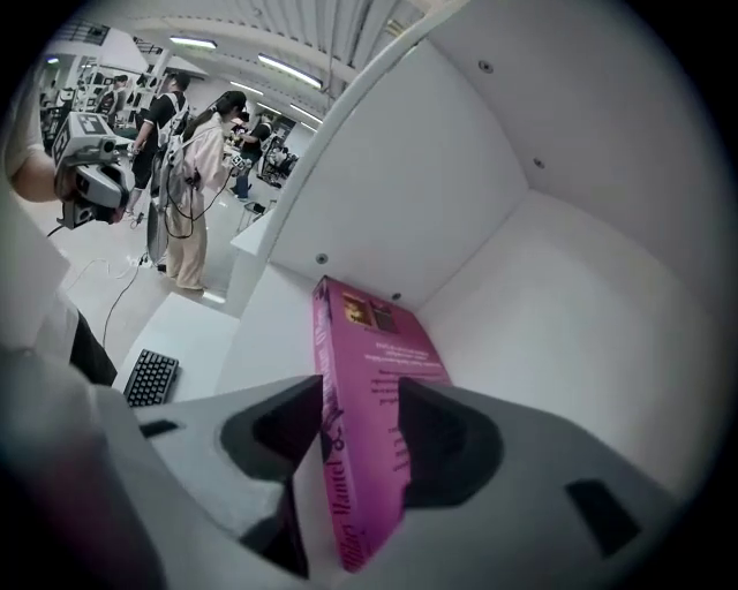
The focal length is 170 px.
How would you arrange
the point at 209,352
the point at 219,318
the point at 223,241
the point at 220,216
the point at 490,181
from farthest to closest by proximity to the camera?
the point at 220,216 → the point at 223,241 → the point at 219,318 → the point at 209,352 → the point at 490,181

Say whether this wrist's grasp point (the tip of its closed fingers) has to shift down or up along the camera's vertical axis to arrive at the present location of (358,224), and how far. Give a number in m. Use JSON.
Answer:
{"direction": "up", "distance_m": 0.129}

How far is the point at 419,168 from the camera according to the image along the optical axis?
0.15 meters

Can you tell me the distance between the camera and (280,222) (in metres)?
0.17

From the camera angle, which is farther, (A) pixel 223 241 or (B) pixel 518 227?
(A) pixel 223 241

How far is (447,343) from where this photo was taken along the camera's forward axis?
0.22 metres

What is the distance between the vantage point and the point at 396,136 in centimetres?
13.3

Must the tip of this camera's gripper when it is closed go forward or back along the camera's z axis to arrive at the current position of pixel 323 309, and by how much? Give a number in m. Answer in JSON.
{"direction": "forward", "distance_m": 0.058}

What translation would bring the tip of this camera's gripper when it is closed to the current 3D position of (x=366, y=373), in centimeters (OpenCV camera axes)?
(1.1, 1.1, 2.1)

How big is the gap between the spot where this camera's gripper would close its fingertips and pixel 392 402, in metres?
0.05

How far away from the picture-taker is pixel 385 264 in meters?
0.23

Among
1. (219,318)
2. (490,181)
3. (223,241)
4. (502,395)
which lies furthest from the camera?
(223,241)

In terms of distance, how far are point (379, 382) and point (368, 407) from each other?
0.089 ft

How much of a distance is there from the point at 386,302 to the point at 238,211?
3.77 m

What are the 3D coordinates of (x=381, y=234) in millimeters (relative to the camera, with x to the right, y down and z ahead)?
(23, -68, 198)

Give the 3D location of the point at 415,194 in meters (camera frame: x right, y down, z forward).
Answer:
(0.060, -0.108, 0.172)

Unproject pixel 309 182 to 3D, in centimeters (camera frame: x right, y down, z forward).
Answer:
(-5.1, -10.8, 15.1)

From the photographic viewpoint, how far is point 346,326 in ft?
0.51

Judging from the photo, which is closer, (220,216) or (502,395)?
(502,395)

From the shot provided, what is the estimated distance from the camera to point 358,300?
203 mm

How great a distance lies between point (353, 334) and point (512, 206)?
0.920 ft

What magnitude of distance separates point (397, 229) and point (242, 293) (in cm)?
136.9

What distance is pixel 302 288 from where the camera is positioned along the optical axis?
19.5 centimetres

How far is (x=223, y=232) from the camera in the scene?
2.32 m

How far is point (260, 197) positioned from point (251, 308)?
4334 millimetres

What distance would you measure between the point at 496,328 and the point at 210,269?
110.21 inches
